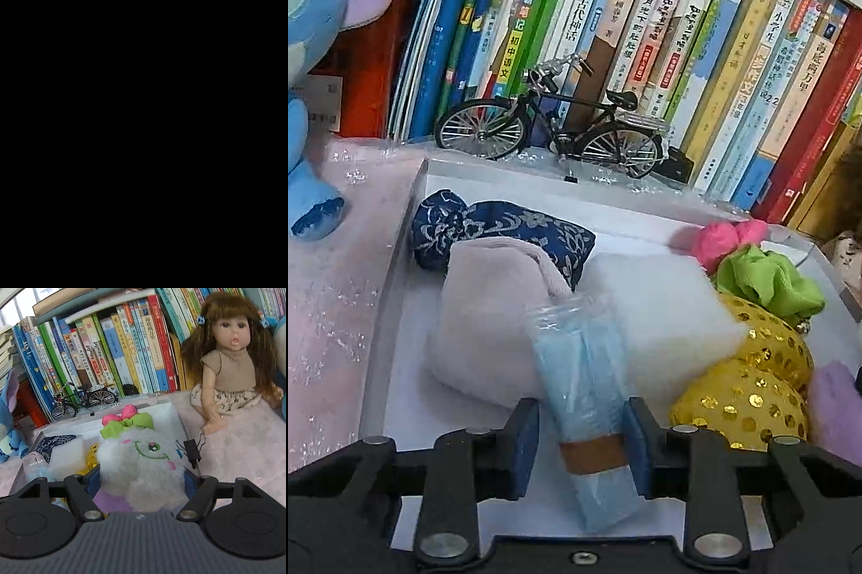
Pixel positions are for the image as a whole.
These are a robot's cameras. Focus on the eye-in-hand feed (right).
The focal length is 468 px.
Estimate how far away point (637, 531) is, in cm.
15.4
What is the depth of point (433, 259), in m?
0.219
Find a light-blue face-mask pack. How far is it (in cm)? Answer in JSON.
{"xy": [580, 365], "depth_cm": 15.0}
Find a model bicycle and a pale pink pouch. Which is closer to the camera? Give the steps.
Model bicycle: at (550, 121), depth ≈ 34.4 cm
Pale pink pouch: at (487, 328), depth ≈ 16.7 cm
Comparison: 16.7 < 34.4
Closer: pale pink pouch
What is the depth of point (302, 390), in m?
0.160
